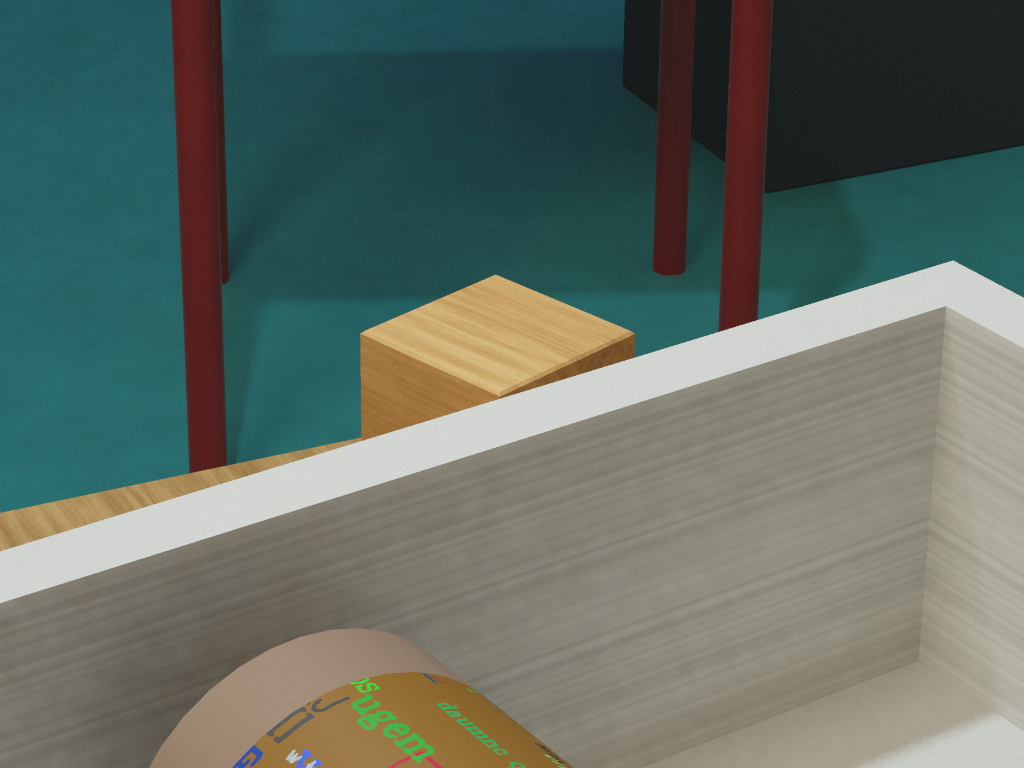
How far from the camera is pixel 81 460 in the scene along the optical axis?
2422 millimetres

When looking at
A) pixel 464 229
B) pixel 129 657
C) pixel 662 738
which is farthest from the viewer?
pixel 464 229

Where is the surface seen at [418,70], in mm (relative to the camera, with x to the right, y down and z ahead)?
(-89, -300, 3127)

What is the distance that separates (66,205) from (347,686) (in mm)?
2399

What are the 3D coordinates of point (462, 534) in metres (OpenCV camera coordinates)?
(-0.008, 0.024, 0.521)

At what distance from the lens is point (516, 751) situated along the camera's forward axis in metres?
0.462

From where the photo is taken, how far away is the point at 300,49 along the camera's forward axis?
10.411 ft

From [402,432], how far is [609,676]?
62mm

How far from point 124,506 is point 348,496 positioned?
0.158 m

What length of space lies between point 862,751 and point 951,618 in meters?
0.032

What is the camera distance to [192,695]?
50.2 cm

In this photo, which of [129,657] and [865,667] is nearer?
[129,657]

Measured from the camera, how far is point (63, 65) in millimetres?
3129

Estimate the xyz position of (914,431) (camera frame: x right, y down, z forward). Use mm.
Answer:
(71, 8, 574)

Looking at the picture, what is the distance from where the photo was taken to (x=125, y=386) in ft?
8.299

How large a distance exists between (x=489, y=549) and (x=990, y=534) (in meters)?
0.099

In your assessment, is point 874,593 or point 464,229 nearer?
point 874,593

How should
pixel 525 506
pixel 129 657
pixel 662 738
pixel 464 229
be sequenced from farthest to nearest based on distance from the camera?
pixel 464 229 > pixel 662 738 > pixel 525 506 > pixel 129 657

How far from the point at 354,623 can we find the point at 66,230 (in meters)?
2.307

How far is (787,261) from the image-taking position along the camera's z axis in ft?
9.013

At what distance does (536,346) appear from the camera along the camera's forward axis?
634 mm

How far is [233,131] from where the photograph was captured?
298.8cm
